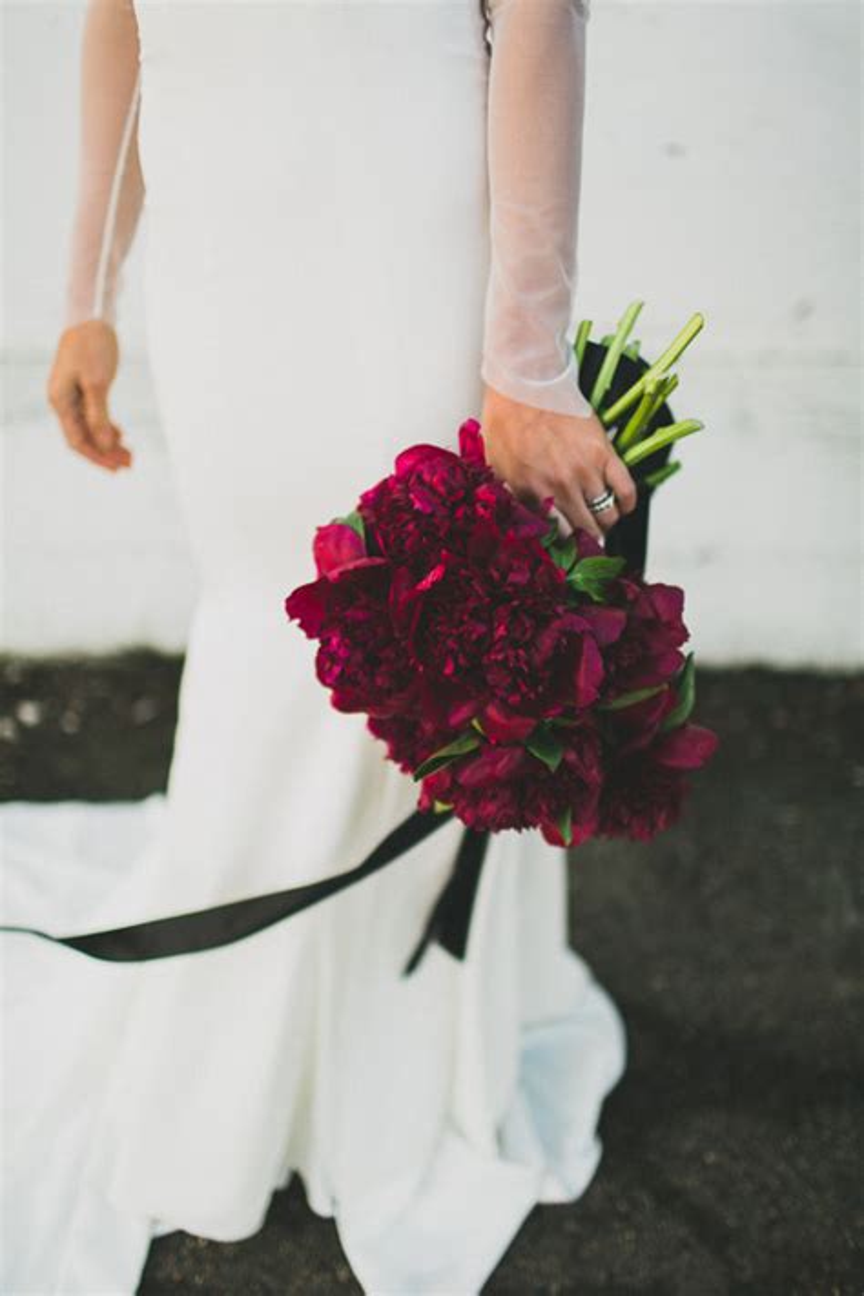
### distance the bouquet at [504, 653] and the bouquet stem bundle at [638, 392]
around 0.31 m

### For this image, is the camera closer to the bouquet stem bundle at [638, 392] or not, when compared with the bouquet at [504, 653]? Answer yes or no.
no

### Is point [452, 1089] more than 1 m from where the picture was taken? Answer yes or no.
yes

